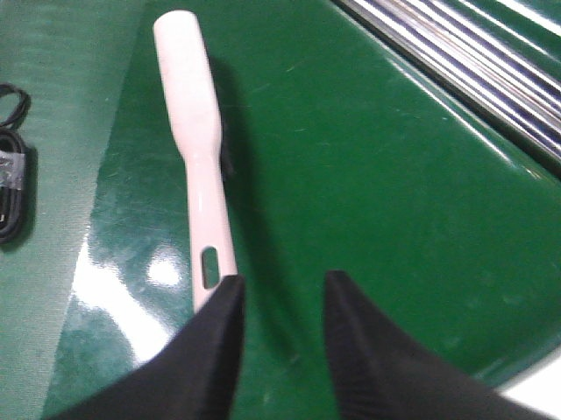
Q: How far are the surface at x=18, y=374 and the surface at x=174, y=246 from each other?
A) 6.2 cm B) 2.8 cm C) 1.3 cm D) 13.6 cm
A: D)
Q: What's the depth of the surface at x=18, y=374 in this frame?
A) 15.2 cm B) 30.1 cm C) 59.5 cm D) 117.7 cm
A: B)
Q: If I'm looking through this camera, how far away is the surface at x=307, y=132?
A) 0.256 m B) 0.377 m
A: B)
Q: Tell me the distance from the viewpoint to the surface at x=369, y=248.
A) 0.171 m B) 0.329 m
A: B)
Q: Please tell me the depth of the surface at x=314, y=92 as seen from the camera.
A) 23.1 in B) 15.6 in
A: B)
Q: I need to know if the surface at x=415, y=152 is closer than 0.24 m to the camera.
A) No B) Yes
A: A)
